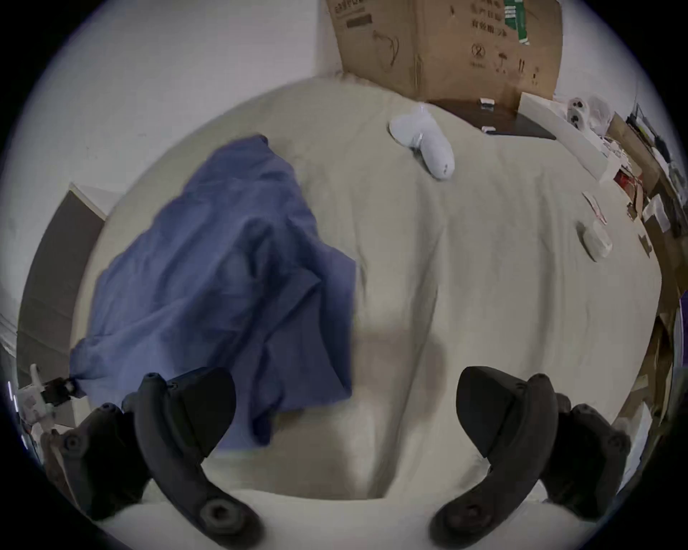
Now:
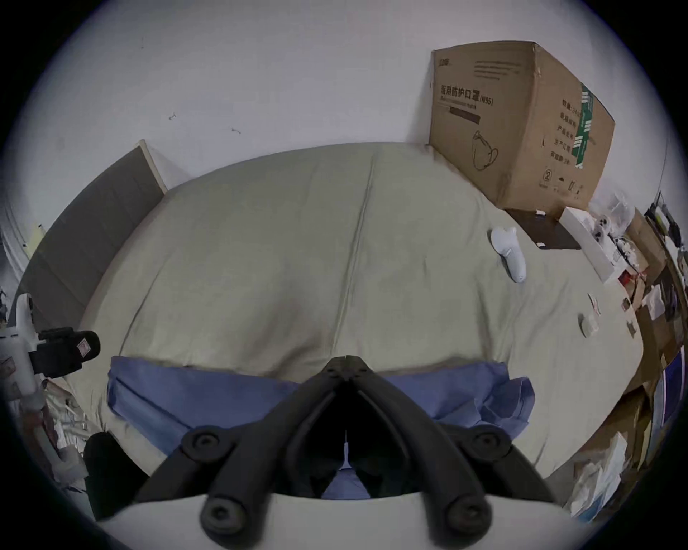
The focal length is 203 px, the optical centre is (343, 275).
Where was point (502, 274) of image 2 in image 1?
[413, 172]
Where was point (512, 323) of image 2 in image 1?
[430, 250]
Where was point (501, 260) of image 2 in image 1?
[412, 154]
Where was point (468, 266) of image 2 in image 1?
[342, 175]
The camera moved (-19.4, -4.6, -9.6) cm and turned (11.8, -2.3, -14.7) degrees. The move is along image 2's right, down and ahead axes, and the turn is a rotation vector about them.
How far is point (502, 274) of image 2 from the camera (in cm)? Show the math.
Match in image 1: (413, 172)
Lens distortion: too large to triangulate
Estimated depth ≈ 30.4 cm
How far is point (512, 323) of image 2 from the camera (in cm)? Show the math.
Match in image 1: (430, 250)
Lens distortion: too large to triangulate
Estimated depth ≈ 24.4 cm
